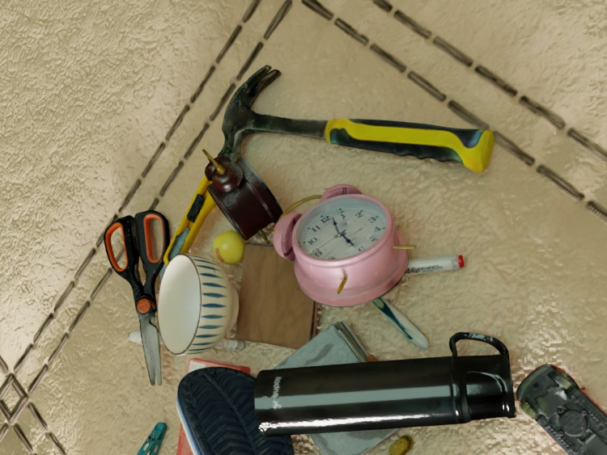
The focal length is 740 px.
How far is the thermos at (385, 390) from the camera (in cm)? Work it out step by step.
Edges: (254, 404), (511, 372)
Physical size across the line of sight ≈ 25.3 cm
Size in pixels = √((511 - 254)² + (404 - 372)²) = 259 px
Depth = focal length · physical size / size in pixels = 740 · 25.3 / 259 = 72.3 cm
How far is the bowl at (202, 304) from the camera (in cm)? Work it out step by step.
Edges: (190, 254), (190, 355)
Physical size across the line of sight ≈ 11.7 cm
Size in pixels = 355 - 254 = 101 px
Depth = focal length · physical size / size in pixels = 740 · 11.7 / 101 = 85.7 cm
